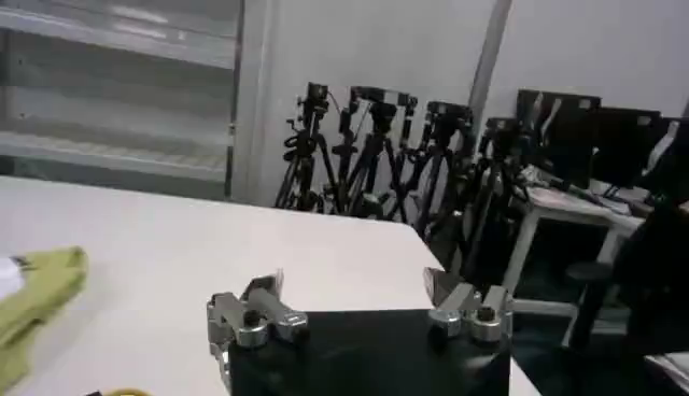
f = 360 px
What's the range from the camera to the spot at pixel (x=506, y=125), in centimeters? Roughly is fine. 143 centimeters
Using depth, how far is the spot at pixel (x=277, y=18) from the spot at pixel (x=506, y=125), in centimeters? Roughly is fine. 110 centimeters
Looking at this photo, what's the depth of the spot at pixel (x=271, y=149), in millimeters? 1738 millimeters
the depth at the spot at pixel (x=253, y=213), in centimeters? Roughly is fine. 73 centimeters
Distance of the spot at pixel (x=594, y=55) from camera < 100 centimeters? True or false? False
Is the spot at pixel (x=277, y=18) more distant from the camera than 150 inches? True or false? False
